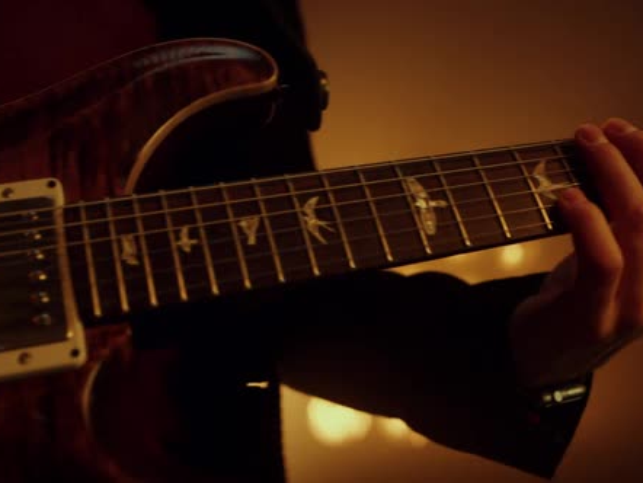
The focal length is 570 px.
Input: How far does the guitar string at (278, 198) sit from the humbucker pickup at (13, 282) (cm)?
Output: 13.0 centimeters
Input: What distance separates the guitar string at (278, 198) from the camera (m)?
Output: 0.300 meters
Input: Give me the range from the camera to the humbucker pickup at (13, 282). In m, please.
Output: 0.258 meters
